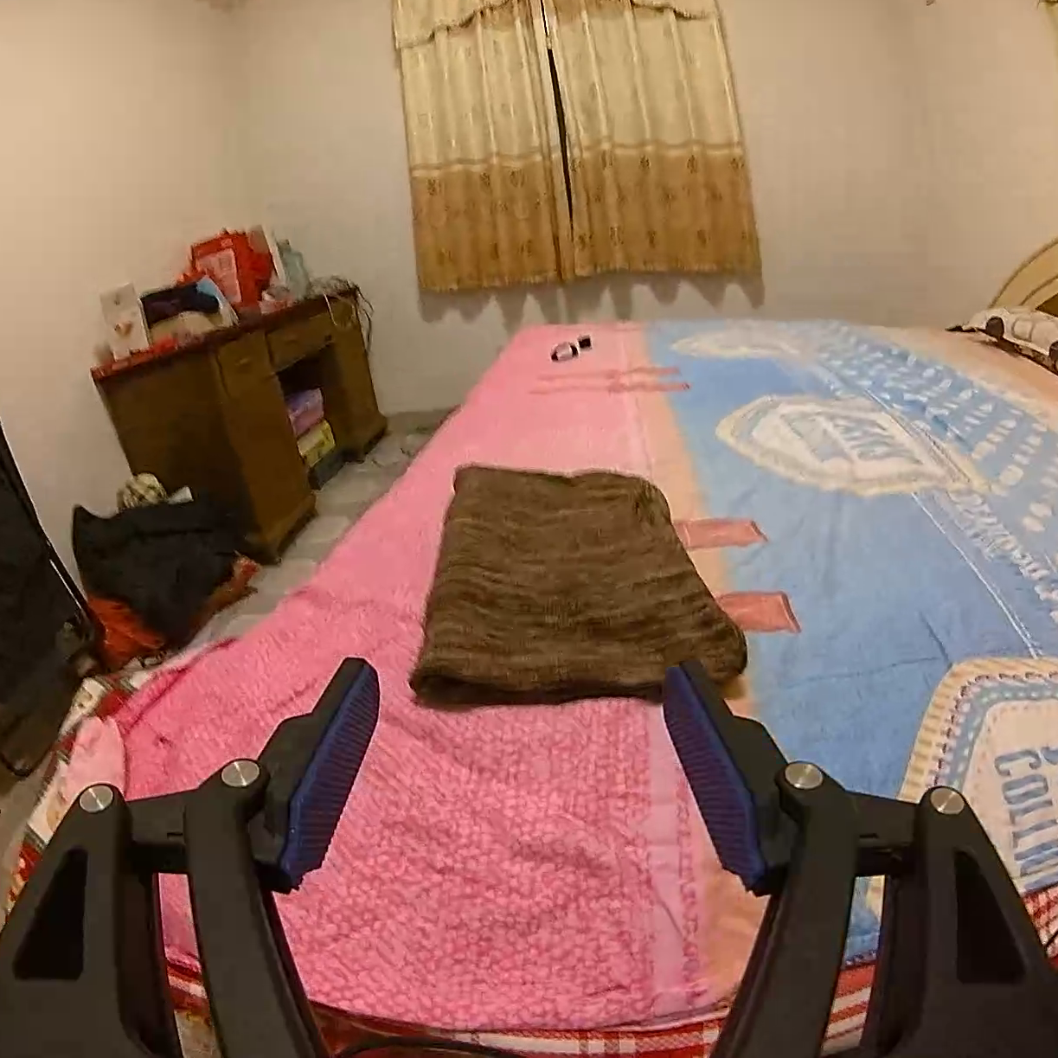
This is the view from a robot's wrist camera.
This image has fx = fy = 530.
Input: Work out how far the wooden desk is from the camera's viewpoint. Answer null if you can't see it.
Output: About 145.5 cm.
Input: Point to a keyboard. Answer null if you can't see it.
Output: null
Input: Where in the image do you see the folded brown knitted garment, and how far from the camera (in cm)? Answer null if you can't see it.
Output: column 571, row 591, 36.2 cm
Input: Point to any bed cover. Answer null if you can't see it.
Output: column 478, row 868
